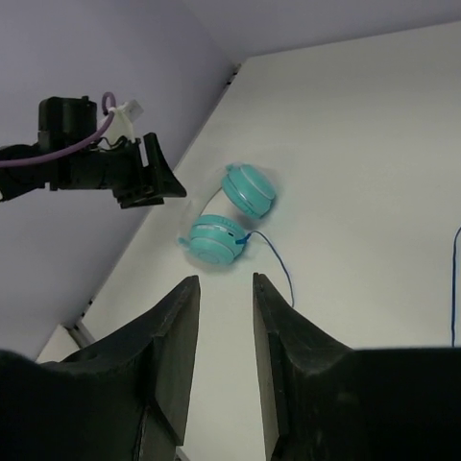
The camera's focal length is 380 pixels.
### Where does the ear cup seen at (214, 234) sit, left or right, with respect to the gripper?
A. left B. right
A. left

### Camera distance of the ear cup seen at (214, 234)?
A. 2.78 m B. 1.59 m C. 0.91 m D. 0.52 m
D. 0.52 m

